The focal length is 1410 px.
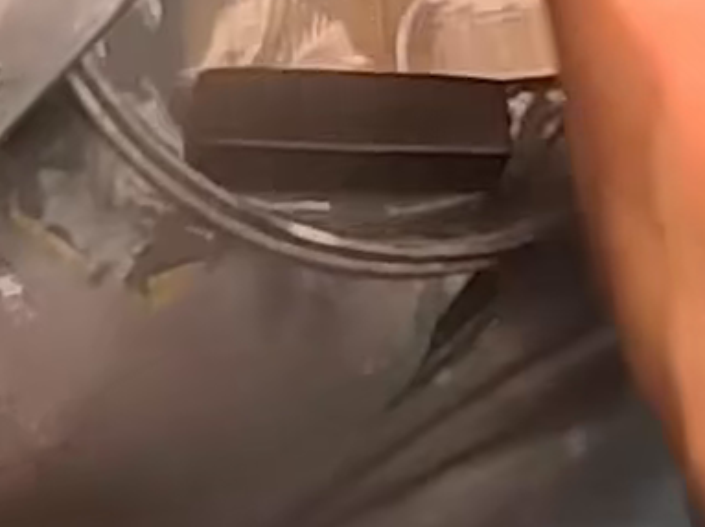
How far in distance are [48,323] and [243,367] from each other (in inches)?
4.72

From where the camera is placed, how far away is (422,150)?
0.727 metres

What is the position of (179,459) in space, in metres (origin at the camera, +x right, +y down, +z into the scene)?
(-0.103, 0.117, 0.847)

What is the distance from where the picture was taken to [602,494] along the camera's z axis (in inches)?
18.68

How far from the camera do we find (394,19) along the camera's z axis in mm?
724

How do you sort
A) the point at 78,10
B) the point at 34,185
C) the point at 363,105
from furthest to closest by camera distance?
the point at 34,185 → the point at 363,105 → the point at 78,10

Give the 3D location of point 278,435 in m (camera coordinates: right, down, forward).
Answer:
(-0.045, 0.105, 0.868)

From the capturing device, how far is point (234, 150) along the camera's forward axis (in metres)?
0.699

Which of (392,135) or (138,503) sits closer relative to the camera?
(392,135)

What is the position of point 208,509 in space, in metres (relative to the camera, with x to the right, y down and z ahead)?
(-0.087, 0.148, 0.857)

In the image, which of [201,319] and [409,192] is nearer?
[409,192]

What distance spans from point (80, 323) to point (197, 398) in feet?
0.277

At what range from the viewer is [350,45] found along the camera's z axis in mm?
724

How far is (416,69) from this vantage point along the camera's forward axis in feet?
2.379

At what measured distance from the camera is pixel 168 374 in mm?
836

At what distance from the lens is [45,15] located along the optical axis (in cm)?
49.5

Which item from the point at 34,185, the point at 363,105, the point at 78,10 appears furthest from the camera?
the point at 34,185

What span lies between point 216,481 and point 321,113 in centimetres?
26.1

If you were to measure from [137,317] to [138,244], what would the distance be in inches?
1.70

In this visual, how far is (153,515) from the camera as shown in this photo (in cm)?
84.6

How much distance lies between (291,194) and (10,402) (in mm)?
228

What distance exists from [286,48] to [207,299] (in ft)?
0.613

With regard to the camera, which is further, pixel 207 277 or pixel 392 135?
pixel 207 277
